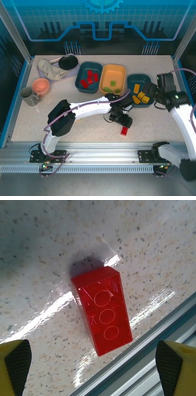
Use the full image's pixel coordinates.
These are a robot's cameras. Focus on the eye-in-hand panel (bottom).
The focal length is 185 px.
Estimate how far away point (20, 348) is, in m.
0.081
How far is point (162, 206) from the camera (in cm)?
14.6
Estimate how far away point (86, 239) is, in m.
0.135
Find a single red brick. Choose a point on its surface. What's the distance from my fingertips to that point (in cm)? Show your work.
Where the fingertips would meet: pixel (93, 349), depth: about 9.3 cm
Single red brick: pixel (103, 311), depth: about 13.4 cm
Ahead = object depth - fingertip depth = 13.4 - 9.3 = 4.1 cm
Right of the fingertips: about 0.7 cm
Down from the fingertips: about -1.3 cm
Straight-line distance = sqrt(ahead^2 + right^2 + down^2) = sqrt(4.1^2 + 0.7^2 + (-1.3)^2) = 4.4 cm
